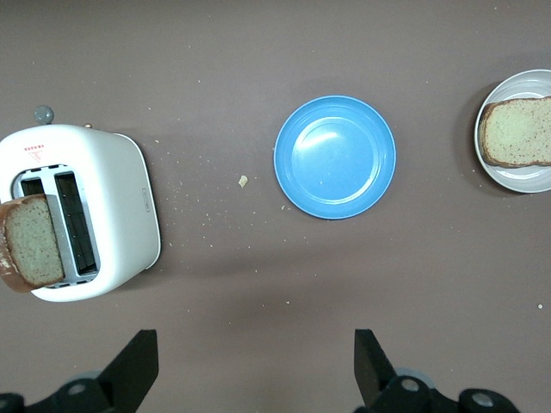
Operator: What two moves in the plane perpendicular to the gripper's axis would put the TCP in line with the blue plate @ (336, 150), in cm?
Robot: 10.6 cm to the right; 12.7 cm up.
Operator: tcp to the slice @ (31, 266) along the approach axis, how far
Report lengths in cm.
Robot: 20.0 cm.
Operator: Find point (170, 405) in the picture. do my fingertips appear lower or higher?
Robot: Higher.
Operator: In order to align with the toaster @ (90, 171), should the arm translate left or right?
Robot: Left.
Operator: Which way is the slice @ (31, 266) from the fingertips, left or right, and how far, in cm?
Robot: 26.3 cm to the left.
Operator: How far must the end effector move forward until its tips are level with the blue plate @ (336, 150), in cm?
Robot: 40.2 cm.
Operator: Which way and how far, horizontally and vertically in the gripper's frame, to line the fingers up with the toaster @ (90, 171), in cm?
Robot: 21.8 cm to the left; 8.8 cm up.
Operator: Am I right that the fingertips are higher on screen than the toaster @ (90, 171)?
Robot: No.
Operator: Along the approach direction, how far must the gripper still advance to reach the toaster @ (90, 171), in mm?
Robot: 247 mm.
